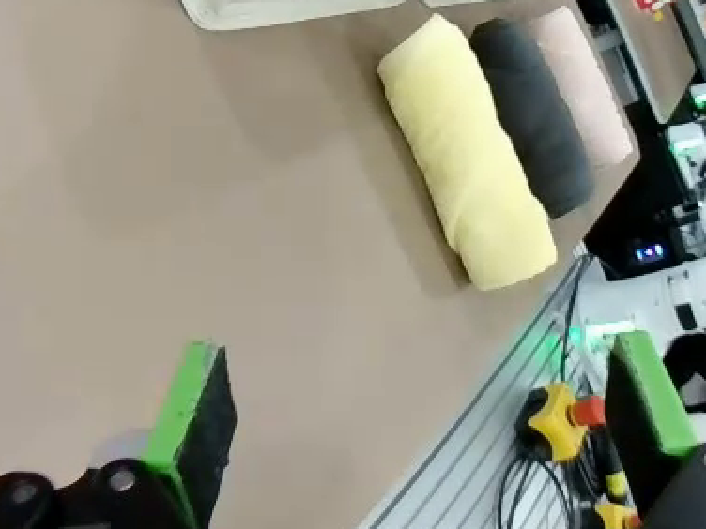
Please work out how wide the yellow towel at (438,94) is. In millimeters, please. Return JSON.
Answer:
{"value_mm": 74}
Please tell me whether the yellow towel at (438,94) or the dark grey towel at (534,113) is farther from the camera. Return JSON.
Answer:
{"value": "dark grey towel"}
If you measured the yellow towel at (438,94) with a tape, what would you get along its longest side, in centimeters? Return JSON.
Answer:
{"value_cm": 20.8}
